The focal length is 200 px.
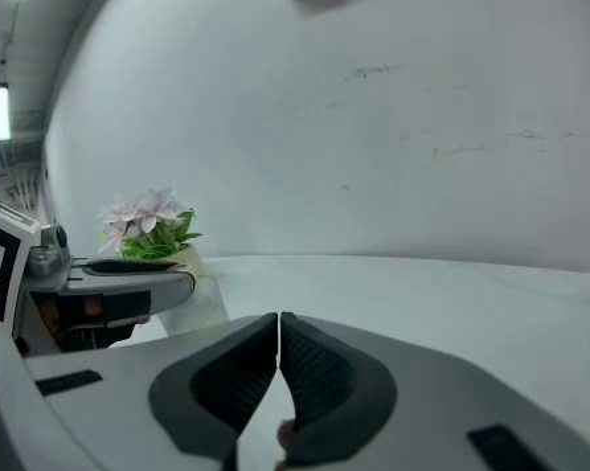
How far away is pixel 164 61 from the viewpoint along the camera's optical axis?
1.174ft

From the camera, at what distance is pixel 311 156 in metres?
0.330

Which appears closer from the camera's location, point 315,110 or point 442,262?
point 442,262

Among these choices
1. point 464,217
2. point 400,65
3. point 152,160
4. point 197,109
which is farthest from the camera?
point 152,160

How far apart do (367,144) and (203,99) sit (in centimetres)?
36.9

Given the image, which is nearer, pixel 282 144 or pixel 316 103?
pixel 316 103

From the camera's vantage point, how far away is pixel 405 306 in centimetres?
22.2

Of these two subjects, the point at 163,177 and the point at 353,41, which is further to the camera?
the point at 163,177

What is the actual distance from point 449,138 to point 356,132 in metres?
0.147

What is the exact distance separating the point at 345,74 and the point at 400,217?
0.253 meters

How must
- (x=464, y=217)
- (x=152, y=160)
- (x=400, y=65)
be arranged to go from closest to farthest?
(x=400, y=65)
(x=464, y=217)
(x=152, y=160)

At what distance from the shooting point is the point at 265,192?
38.5 centimetres

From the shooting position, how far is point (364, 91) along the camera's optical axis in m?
0.263

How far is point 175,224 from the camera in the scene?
0.996ft

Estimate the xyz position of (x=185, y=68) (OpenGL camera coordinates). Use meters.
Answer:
(-0.265, 0.404, -0.346)

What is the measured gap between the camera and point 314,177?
1.120 ft

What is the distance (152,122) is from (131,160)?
0.187 m

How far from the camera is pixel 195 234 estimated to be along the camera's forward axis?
337mm

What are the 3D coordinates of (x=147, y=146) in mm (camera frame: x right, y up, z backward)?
(-445, 261, -475)

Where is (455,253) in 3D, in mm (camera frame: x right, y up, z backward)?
(273, -36, -293)

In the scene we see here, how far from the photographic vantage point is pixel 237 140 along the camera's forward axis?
1.210ft

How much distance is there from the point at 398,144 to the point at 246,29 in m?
0.377

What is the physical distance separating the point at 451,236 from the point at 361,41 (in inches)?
13.91
